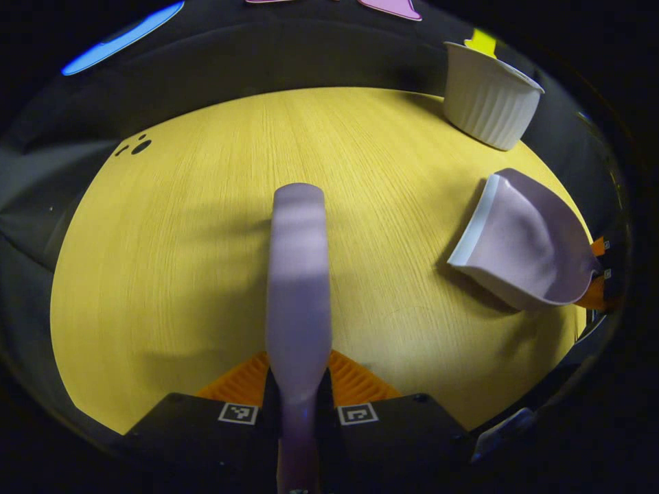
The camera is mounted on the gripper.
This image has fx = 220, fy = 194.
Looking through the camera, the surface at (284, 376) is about 9.3 cm away.
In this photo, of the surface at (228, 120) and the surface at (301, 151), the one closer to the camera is the surface at (301, 151).
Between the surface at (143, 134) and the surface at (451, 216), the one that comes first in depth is the surface at (451, 216).
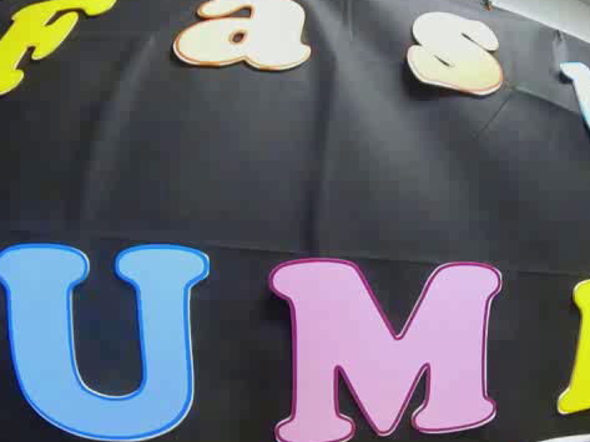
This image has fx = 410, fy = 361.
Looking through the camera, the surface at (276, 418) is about 43.5 cm away.
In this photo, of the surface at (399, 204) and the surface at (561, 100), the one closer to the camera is the surface at (399, 204).
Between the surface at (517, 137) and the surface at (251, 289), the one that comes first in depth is the surface at (251, 289).
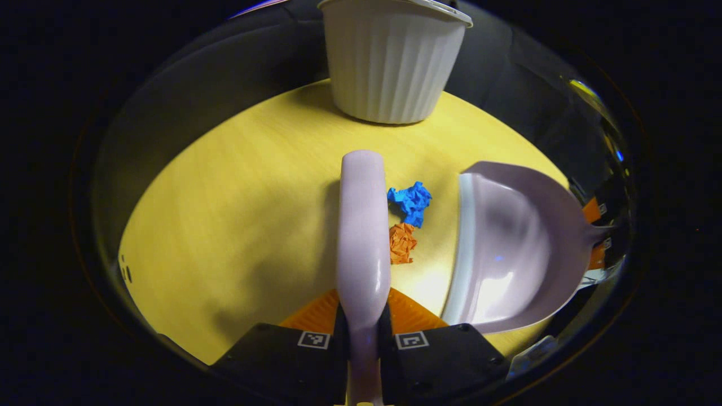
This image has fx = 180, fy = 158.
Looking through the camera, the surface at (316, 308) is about 9.7 cm away.
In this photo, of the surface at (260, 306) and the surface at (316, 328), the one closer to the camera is the surface at (316, 328).
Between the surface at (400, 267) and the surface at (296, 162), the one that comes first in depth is the surface at (400, 267).
